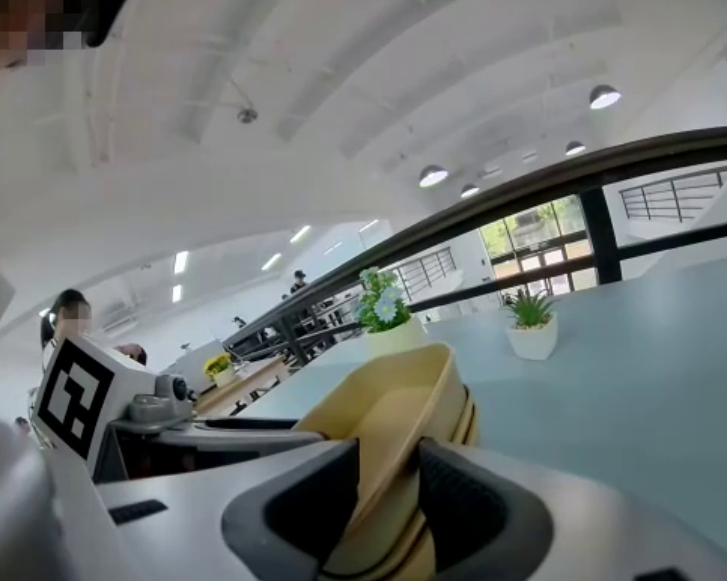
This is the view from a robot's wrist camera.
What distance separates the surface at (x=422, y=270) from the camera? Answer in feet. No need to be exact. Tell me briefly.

I'd estimate 19 feet.

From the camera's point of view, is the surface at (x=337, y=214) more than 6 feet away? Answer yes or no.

yes

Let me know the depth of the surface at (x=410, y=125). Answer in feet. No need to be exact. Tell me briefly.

About 13 feet from the camera.

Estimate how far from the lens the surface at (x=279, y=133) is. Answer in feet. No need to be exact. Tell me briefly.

11 feet.

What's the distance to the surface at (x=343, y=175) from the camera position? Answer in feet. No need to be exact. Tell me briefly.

Approximately 15 feet.

